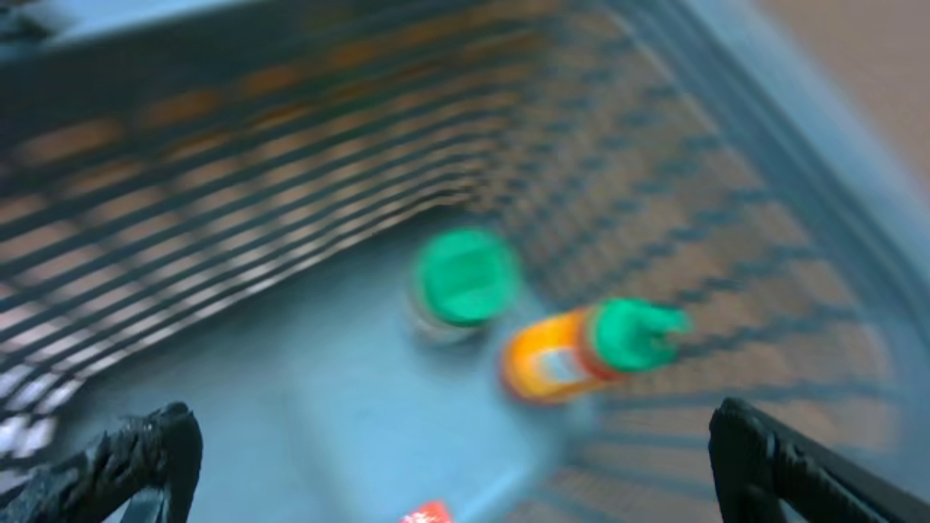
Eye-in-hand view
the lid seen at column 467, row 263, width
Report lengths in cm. 6.7 centimetres
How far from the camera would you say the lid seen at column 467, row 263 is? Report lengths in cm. 31.4 centimetres
